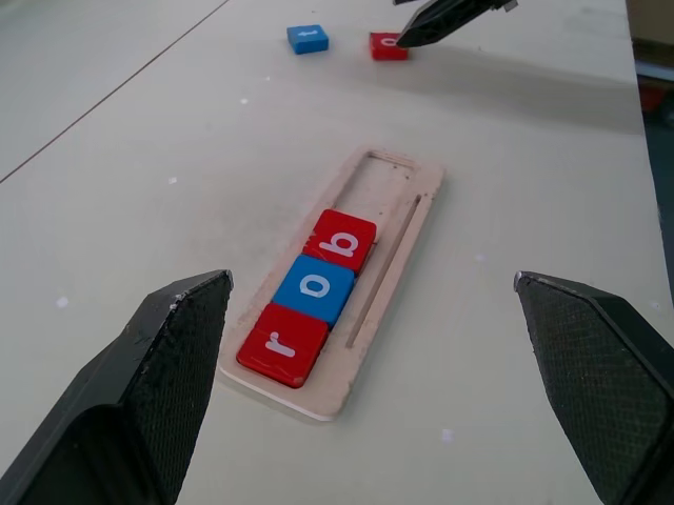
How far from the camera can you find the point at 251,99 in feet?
1.040

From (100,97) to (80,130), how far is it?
4.2cm

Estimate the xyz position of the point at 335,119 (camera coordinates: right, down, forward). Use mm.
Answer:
(-1, -100, 304)

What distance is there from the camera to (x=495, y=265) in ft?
0.750

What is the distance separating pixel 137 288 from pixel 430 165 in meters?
0.190

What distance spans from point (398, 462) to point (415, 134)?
0.709 feet

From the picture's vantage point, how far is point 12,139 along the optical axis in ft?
0.943

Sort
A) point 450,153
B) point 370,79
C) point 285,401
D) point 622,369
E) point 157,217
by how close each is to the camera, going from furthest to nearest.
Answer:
point 370,79, point 450,153, point 157,217, point 285,401, point 622,369

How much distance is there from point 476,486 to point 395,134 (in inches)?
8.77

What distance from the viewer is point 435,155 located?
28.3cm

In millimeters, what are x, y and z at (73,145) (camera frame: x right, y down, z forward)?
(-182, -76, 283)

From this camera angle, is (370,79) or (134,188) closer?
(134,188)

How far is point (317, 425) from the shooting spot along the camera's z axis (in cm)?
17.6

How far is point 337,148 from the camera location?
0.284 metres

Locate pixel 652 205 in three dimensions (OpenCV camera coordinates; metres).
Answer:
(0.201, -0.032, 0.261)

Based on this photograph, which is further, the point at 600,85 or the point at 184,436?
the point at 600,85

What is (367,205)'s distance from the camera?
250 millimetres

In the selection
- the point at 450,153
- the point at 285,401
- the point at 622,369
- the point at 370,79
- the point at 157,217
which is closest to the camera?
the point at 622,369

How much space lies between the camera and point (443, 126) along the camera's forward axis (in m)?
0.302

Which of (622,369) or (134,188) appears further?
(134,188)

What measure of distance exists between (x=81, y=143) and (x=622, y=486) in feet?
1.094

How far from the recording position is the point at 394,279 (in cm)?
21.8
